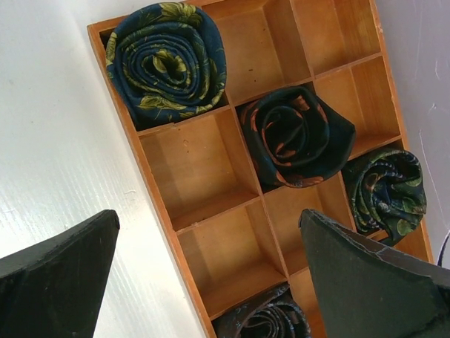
Under 30 centimeters from my fingertips to the wooden divider tray at column 299, row 42? Reply YES or NO.
YES
